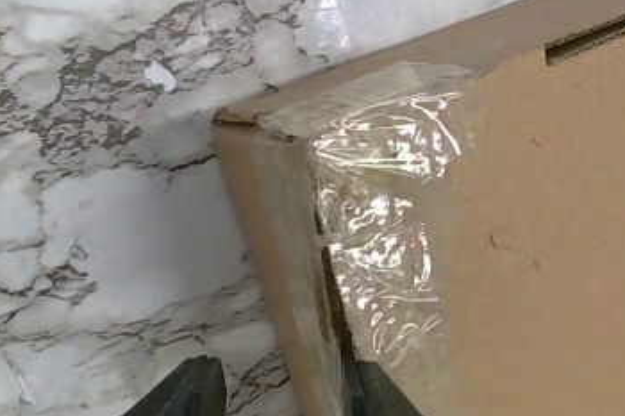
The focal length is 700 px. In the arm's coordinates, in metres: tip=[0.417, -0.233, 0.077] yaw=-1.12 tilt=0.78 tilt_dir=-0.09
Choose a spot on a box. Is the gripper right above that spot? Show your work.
Box: at (566, 208)
Where the gripper would land: (197, 314)
Error right in the picture ≈ 0.073 m
Error up in the picture ≈ 0.032 m
Picture right, in the arm's axes = (cos(yaw), sin(yaw)) = (cos(-1.12), sin(-1.12)) = (0.436, -0.900)
Picture up, in the arm's axes = (-sin(yaw), cos(yaw)) = (0.900, 0.436)
Move = error right * picture right + error up * picture up = 0.073 * (0.436, -0.900) + 0.032 * (0.900, 0.436) = (0.061, -0.052) m
New position = tip + move = (0.417, -0.233) + (0.061, -0.052) = (0.478, -0.285) m
Length of the move = sqrt(0.061^2 + (-0.052)^2) = 0.080 m
Lined up (within 0.02 m)? 0.080 >= 0.02, so no
